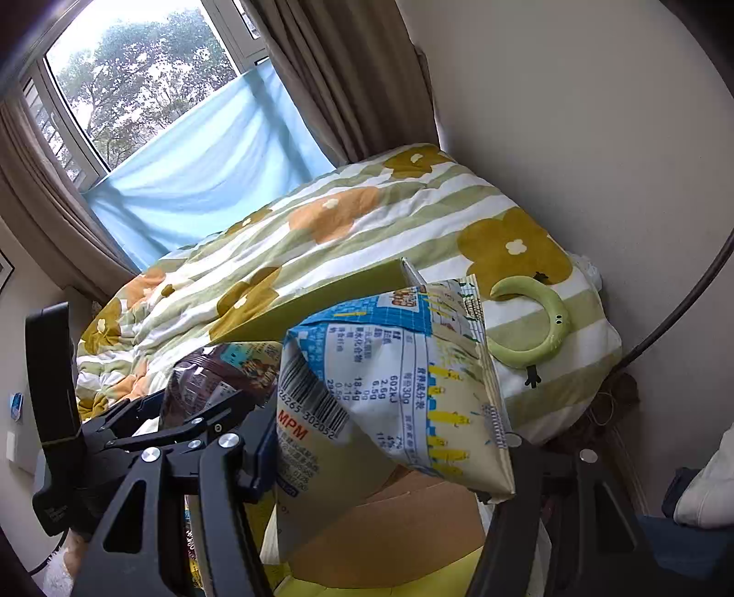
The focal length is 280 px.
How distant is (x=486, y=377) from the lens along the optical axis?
3.29 inches

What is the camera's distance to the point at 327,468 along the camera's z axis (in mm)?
81

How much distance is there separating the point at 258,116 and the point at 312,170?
37.0cm

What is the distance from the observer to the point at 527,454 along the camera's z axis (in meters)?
0.067

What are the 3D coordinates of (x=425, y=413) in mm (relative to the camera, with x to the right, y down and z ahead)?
(15, 26, 70)

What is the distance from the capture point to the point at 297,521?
3.11 inches

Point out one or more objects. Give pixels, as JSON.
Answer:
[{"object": "dark cable", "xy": [679, 312]}]

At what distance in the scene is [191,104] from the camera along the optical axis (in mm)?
771

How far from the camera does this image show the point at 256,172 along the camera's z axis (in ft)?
3.590

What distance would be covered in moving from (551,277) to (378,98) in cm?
98.2

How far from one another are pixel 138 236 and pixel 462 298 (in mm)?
1597

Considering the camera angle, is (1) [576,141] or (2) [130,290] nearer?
(1) [576,141]

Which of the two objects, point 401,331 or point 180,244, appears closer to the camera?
point 401,331

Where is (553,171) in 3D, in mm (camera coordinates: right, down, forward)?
(463, -355, 523)

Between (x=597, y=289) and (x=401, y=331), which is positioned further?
(x=597, y=289)

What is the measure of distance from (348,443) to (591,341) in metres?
0.496

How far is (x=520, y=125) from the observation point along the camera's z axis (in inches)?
21.45

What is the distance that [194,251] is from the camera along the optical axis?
3.254 ft
